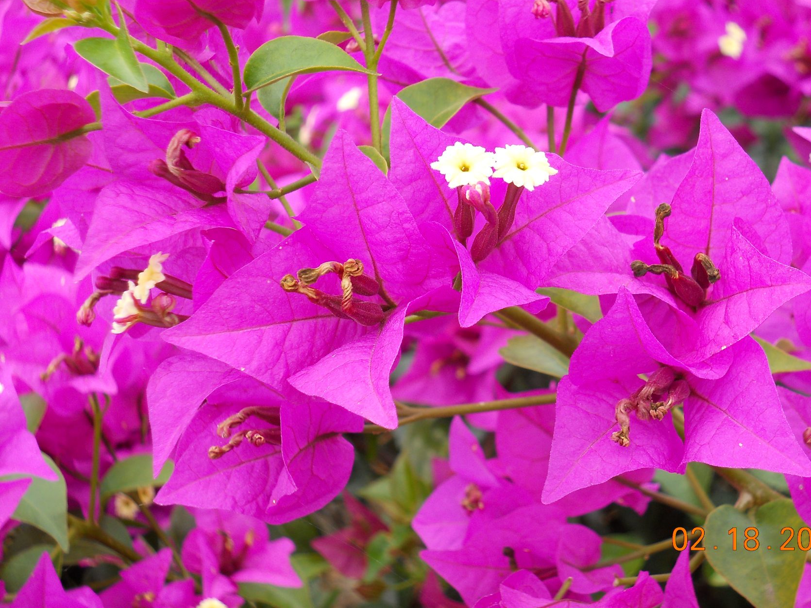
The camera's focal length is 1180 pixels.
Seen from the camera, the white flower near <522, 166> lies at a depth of 17 centimetres.
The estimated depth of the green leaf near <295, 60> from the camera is 18 centimetres.
